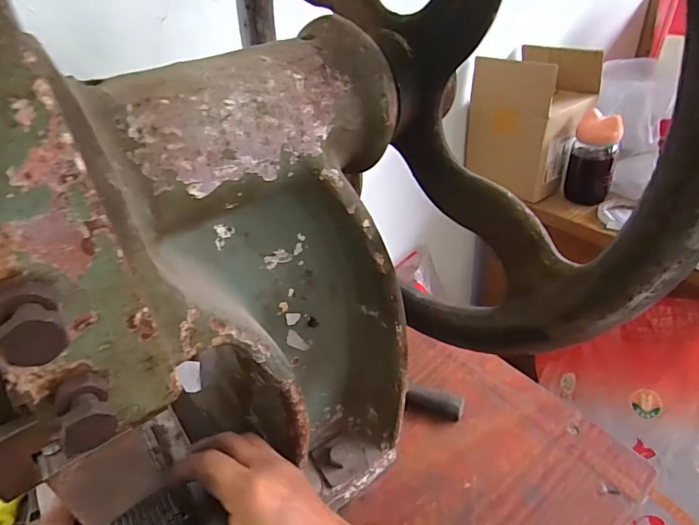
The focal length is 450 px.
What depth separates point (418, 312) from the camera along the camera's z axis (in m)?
0.397

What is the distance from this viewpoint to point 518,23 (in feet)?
3.237

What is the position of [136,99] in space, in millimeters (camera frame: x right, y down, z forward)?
(-96, -73, 204)

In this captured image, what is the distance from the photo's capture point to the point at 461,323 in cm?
35.5

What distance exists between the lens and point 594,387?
0.773 m

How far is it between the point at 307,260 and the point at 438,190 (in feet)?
0.352

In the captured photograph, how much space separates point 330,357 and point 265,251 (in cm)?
13.6

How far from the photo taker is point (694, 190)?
0.187 m

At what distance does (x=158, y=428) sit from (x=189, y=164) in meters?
0.243

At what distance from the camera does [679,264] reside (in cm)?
20.6

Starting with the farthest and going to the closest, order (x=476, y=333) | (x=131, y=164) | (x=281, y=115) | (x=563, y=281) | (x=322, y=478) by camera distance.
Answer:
(x=322, y=478), (x=476, y=333), (x=563, y=281), (x=281, y=115), (x=131, y=164)

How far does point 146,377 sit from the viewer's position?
0.632 feet

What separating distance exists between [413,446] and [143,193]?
34.4cm

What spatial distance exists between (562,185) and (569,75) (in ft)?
0.621

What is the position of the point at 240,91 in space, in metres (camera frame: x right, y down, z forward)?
(-0.054, -0.085, 0.226)

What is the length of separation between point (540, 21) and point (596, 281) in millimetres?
923

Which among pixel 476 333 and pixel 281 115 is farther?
pixel 476 333

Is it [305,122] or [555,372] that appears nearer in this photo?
[305,122]

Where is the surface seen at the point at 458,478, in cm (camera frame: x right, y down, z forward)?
(9.9, 19.6, 41.0)

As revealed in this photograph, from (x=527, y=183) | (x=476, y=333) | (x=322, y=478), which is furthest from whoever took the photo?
(x=527, y=183)

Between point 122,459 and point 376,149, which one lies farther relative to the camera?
point 376,149

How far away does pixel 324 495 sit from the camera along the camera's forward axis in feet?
1.247

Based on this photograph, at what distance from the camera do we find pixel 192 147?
0.212 metres
